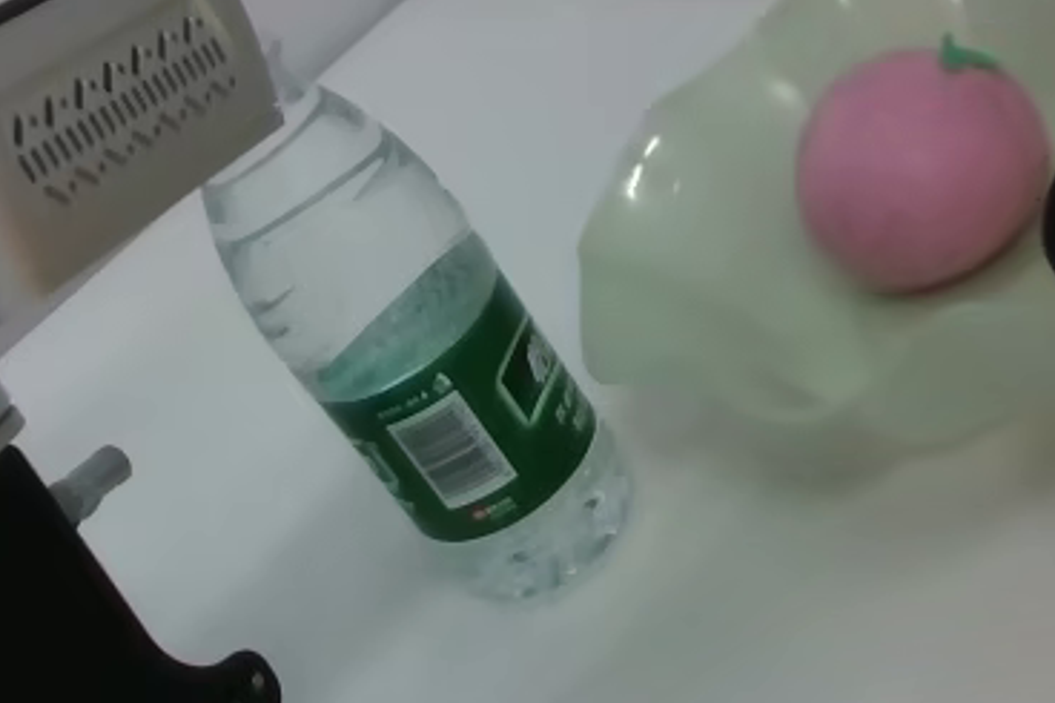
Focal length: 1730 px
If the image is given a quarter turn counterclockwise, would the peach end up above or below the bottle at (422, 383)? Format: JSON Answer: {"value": "above"}
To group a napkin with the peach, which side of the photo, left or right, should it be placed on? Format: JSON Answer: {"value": "right"}
